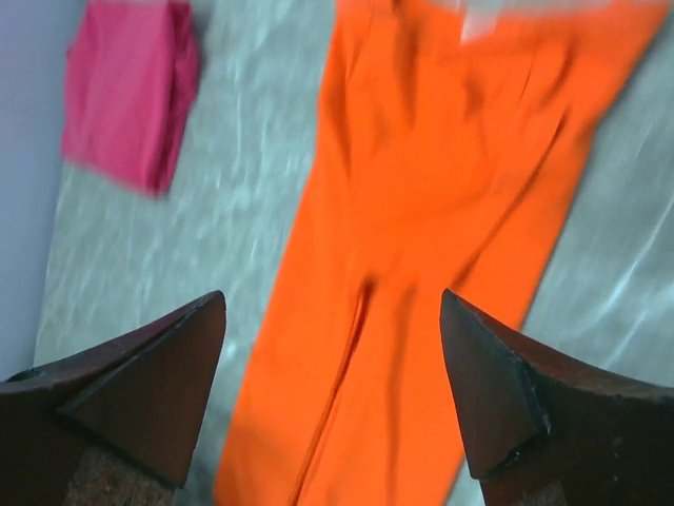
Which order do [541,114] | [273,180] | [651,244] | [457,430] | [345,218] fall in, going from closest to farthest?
[651,244] < [541,114] < [457,430] < [345,218] < [273,180]

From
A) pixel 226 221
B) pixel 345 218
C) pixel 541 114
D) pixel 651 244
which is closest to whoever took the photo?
pixel 651 244

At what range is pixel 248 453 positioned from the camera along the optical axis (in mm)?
416

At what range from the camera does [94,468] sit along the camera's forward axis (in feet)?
0.24

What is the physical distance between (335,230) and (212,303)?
0.23 meters

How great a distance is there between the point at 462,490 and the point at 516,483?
27.7cm

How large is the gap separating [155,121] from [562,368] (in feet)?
1.59

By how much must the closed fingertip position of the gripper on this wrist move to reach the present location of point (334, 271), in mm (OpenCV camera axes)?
(-4, 0, 216)

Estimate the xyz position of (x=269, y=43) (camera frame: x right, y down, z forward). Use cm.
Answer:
(-7.8, -21.0, 41.9)

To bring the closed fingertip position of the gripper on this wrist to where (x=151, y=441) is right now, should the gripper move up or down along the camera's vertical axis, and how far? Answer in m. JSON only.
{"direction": "down", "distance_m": 0.025}

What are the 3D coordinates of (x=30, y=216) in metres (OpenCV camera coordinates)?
(-0.486, -0.053, 0.631)

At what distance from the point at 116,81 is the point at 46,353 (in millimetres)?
425

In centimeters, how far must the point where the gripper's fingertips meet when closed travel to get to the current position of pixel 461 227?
19.2

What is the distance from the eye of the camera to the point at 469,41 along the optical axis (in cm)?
31.4

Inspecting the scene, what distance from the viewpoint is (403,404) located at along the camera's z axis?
1.103ft

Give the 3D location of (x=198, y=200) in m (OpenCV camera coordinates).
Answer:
(-0.165, -0.056, 0.464)

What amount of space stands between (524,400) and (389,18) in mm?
327

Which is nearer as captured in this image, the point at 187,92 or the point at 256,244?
the point at 256,244

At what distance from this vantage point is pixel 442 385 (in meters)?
0.32

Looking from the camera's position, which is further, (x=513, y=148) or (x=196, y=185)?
(x=196, y=185)

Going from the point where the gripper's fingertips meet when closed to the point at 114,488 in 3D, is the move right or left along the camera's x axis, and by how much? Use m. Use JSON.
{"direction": "left", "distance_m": 0.040}

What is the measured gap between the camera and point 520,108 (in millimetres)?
291

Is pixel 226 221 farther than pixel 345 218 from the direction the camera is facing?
Yes

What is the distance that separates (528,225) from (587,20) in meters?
0.14

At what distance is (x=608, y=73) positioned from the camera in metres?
0.27

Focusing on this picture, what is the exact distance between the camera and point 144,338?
0.10m

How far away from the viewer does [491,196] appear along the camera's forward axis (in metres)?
0.30
